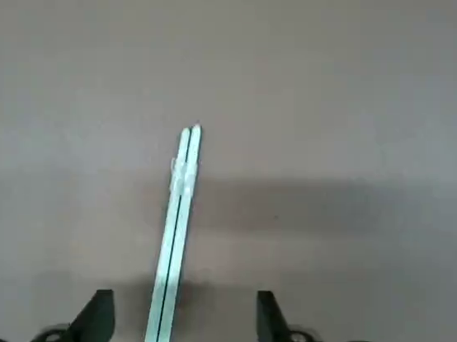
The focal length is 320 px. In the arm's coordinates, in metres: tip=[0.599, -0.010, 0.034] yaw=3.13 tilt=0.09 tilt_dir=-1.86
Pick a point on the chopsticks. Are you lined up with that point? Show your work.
Chopsticks: at (176, 234)
Going straight down, the gripper lands at: (189, 280)
Offset right in the picture ~ -0.008 m
Offset up in the picture ~ 0.028 m
Picture right, in the arm's axes = (cos(yaw), sin(yaw)) = (cos(3.13), sin(3.13)) = (-1.000, 0.012)
Picture up, in the arm's axes = (-sin(yaw), cos(yaw)) = (-0.012, -1.000)
Move = offset right * picture right + offset up * picture up = -0.008 * (-1.000, 0.012) + 0.028 * (-0.012, -1.000) = (0.008, -0.028) m
Goal = tip + move = (0.599, -0.010) + (0.008, -0.028) = (0.607, -0.038) m
Length of the move = sqrt(0.008**2 + (-0.028)**2) = 0.029 m
Lined up (within 0.02 m)? 0.029 >= 0.02, so no
